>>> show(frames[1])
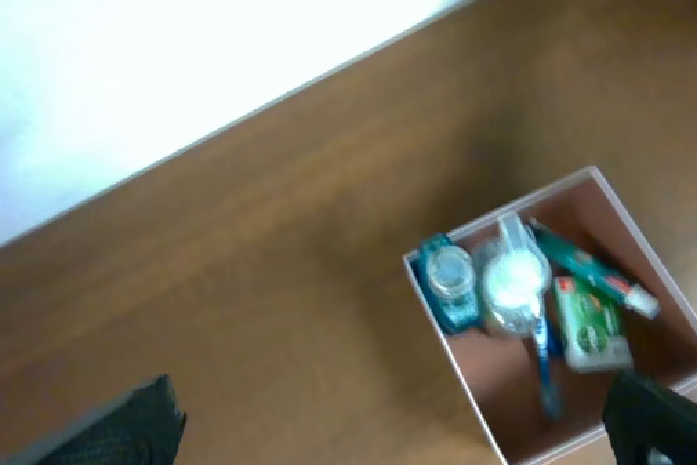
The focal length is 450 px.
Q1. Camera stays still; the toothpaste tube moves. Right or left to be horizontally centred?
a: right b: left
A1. b

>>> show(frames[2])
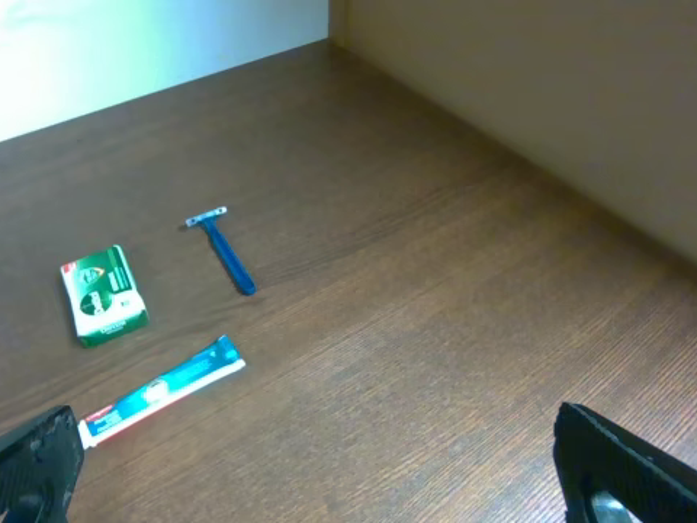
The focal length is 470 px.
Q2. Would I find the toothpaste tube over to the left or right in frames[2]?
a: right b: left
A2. b

